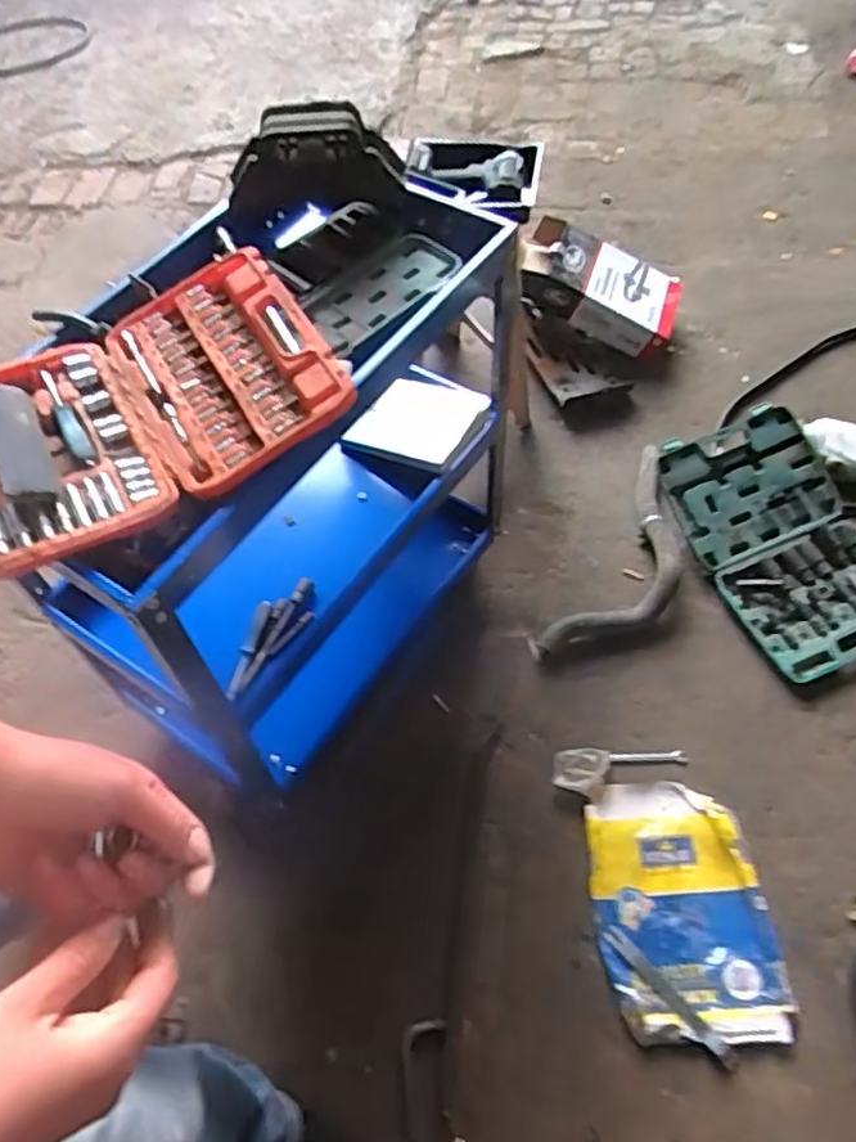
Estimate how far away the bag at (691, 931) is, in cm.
116.4
